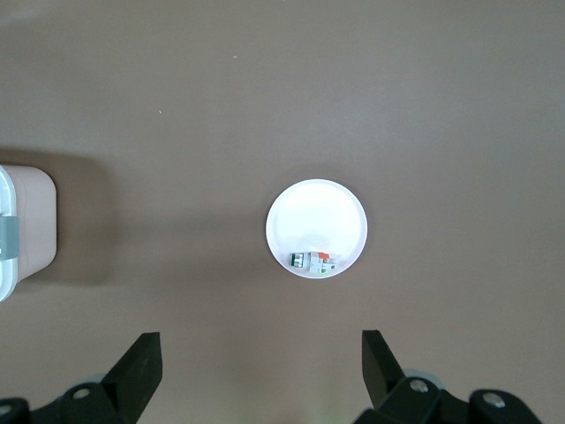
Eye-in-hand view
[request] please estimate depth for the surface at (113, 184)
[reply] 64.2 centimetres
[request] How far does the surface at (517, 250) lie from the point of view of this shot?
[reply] 63.6 centimetres
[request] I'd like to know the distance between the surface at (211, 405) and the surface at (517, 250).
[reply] 67.7 centimetres
